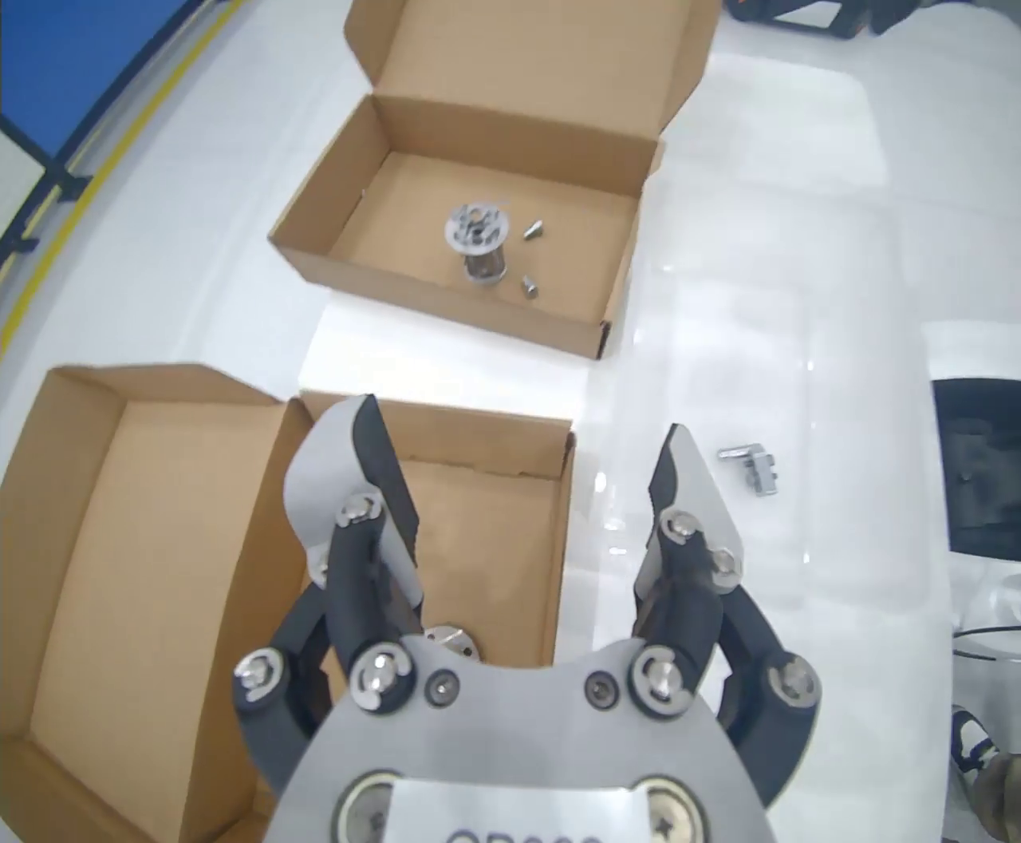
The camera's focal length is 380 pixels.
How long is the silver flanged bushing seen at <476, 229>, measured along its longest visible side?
At full length, the silver flanged bushing seen at <476, 229> measures close to 7.1 centimeters.
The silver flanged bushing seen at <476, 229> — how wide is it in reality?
To fit around the silver flanged bushing seen at <476, 229>, the fingers should spread 4.9 centimeters.
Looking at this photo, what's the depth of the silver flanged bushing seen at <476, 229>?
The distance from the camera to the silver flanged bushing seen at <476, 229> is 33.2 centimeters.
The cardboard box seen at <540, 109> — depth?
Seen from the camera, the cardboard box seen at <540, 109> lies at a depth of 35.7 centimeters.
